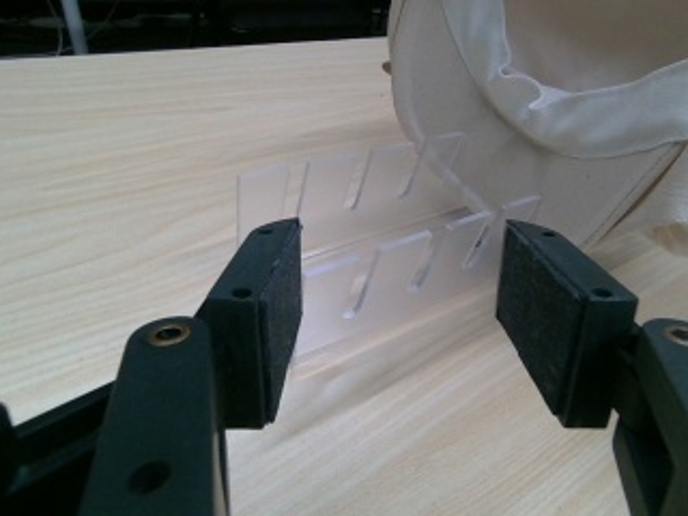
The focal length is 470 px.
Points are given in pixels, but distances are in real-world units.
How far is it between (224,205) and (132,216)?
0.054 meters

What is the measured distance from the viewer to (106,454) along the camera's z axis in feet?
0.177

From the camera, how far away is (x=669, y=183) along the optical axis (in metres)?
0.172

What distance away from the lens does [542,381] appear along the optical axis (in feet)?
0.288

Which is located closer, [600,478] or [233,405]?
[233,405]

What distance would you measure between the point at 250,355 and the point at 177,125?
318mm

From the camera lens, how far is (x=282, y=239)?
0.101 metres

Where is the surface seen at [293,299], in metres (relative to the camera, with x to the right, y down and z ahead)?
(-0.011, 0.009, 0.102)

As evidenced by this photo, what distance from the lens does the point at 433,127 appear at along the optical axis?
286 mm

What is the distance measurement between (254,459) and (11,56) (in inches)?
75.41

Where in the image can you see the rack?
[379, 244]

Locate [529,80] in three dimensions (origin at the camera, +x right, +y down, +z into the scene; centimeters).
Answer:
(9.5, -9.1, 23.2)

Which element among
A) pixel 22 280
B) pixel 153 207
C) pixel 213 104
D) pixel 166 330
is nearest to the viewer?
pixel 166 330

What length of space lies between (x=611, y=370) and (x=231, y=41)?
3.953 feet

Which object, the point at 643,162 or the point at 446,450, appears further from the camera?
the point at 446,450

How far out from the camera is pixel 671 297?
1.002 ft

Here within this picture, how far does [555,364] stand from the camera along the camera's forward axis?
0.083 meters

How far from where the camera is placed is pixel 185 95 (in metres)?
0.391
